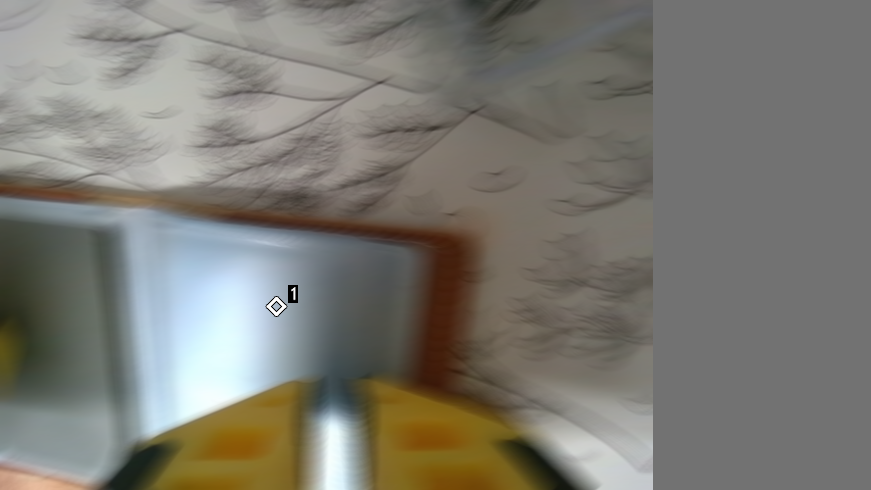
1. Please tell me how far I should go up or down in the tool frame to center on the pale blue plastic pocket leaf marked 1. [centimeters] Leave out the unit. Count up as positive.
1.7
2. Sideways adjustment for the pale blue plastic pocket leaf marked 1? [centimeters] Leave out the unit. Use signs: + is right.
-1.4
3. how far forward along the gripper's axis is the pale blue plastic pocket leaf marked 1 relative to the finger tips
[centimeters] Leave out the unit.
1.2
